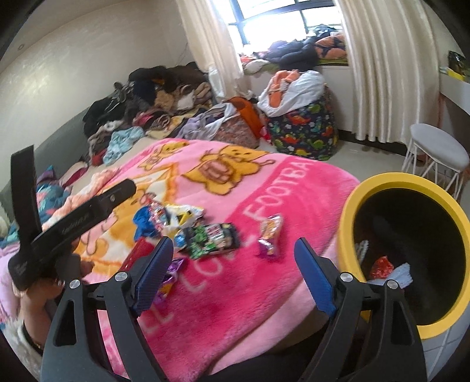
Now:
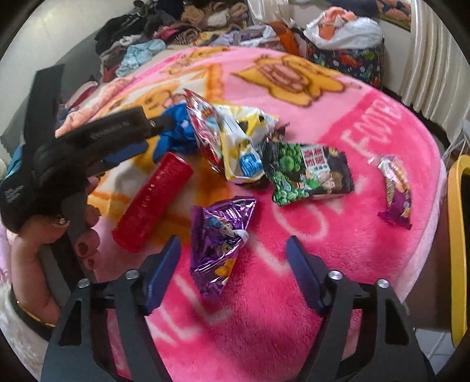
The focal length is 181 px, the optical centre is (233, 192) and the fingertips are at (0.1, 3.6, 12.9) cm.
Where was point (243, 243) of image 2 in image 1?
[173, 277]
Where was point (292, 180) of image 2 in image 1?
[201, 245]
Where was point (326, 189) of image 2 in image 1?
[219, 248]
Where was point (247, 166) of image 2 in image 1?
[178, 241]
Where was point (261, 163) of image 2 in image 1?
[185, 239]
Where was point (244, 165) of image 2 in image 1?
[177, 241]
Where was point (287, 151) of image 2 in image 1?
[198, 231]
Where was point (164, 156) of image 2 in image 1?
[139, 239]
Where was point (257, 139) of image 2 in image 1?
[187, 225]
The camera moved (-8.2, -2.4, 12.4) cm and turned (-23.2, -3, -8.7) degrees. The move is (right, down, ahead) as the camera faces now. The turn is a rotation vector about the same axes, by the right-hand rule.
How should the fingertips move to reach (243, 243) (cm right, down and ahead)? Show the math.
Match in image 1: (173, 277)
Lens distortion: too large to triangulate
Estimated depth: about 11.4 cm
Right of the camera = (x - centre x) * depth / focal length = (243 - 233) * 11.4 / 181 = 0.6 cm
Down from the camera = (y - centre y) * depth / focal length = (243 - 192) * 11.4 / 181 = 3.2 cm
From the fingertips = (right, down, depth) - fingertips = (0.6, 3.2, 11.4) - (0.1, 3.6, 12.9) = (0.5, -0.4, -1.5) cm
Would closing now pinch that exact spot? yes
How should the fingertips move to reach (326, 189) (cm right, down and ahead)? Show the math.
Match in image 1: (219, 248)
Lens distortion: too large to triangulate
Estimated depth: about 12.6 cm
Right of the camera: about 7.1 cm
Down from the camera: about -0.2 cm
From the fingertips = (right, down, depth) - fingertips = (7.1, -0.2, 12.6) - (0.1, 3.6, 12.9) = (7.0, -3.8, -0.3) cm
Would closing now pinch that exact spot? no
